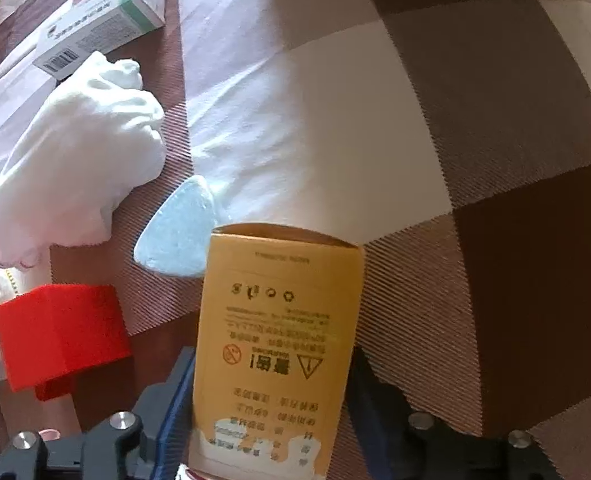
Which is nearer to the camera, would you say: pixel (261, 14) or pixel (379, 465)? pixel (379, 465)
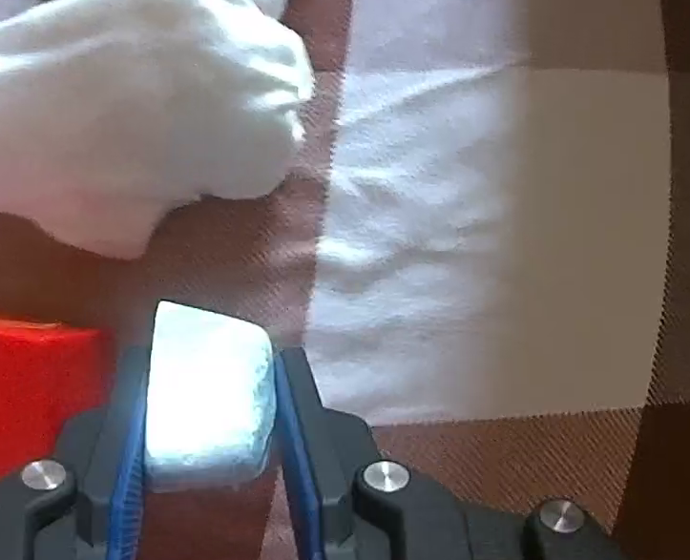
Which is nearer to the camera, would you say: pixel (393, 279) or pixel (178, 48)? pixel (178, 48)
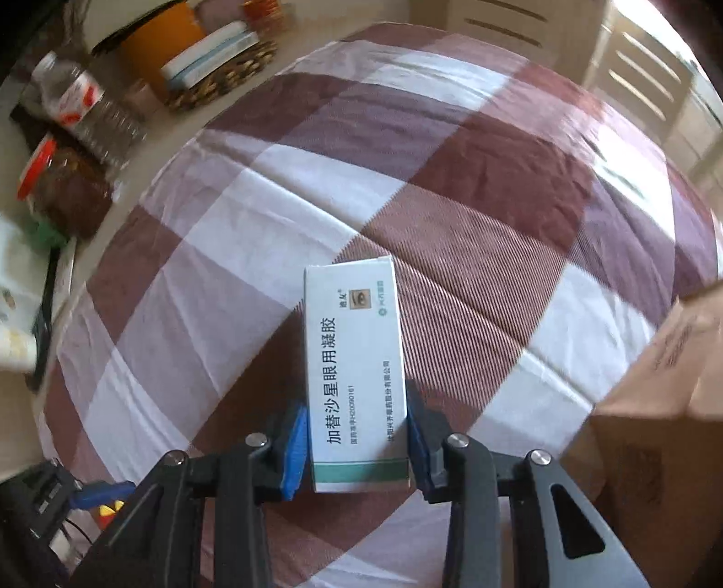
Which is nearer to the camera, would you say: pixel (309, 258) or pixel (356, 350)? pixel (356, 350)
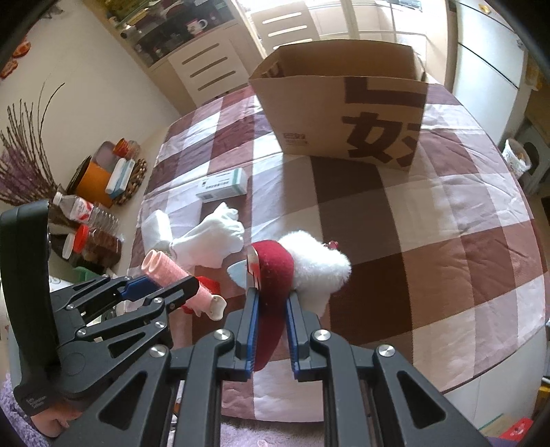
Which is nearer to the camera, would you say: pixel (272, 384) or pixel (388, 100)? pixel (388, 100)
